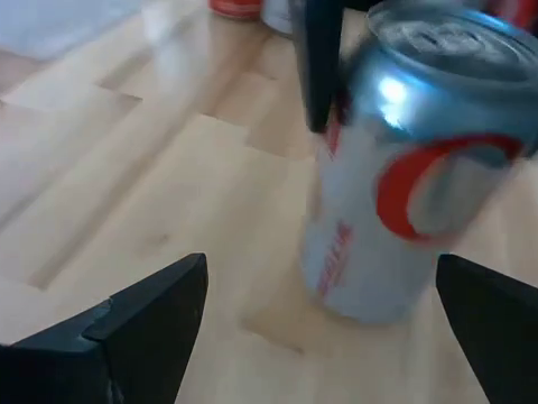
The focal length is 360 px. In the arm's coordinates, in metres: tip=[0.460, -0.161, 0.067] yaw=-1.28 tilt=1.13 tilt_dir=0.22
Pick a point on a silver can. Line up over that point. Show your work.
Silver can: at (438, 118)
Spot straight below the gripper: (288, 358)
Error right in the image ≈ 0.021 m
Error up in the image ≈ 0.017 m
Image right, in the arm's axes = (cos(yaw), sin(yaw)) = (cos(-1.28), sin(-1.28)) = (0.287, -0.958)
Image up, in the arm's axes = (-sin(yaw), cos(yaw)) = (0.958, 0.287)
Move = error right * image right + error up * image up = 0.021 * (0.287, -0.958) + 0.017 * (0.958, 0.287) = (0.022, -0.015) m
New position = tip + move = (0.460, -0.161) + (0.022, -0.015) = (0.482, -0.176) m
Distance to move = sqrt(0.022^2 + (-0.015)^2) = 0.027 m
Lined up already (within 0.02 m)? 0.027 >= 0.02, so no
